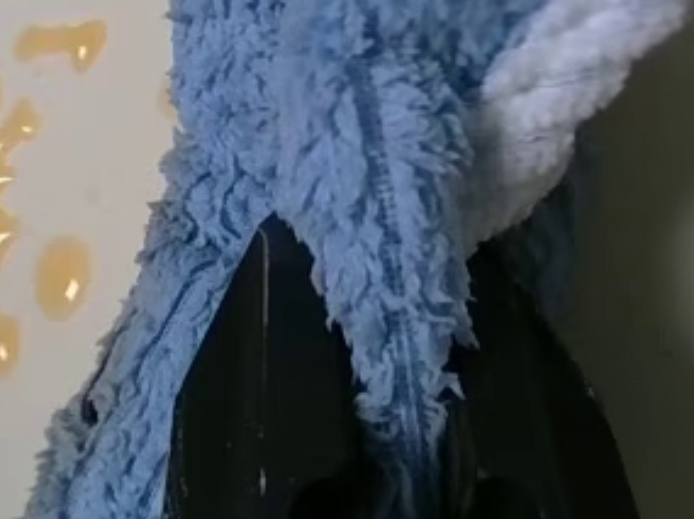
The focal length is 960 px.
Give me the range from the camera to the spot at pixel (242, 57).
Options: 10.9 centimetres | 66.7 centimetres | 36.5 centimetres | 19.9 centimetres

10.9 centimetres

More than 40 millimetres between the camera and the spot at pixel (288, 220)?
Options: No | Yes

Yes

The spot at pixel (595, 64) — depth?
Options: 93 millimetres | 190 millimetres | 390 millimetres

93 millimetres

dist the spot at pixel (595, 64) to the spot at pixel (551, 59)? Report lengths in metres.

0.004 metres

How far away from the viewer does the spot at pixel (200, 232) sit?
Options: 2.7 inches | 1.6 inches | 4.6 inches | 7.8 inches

4.6 inches

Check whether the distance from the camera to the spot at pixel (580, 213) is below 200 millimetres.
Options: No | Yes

Yes

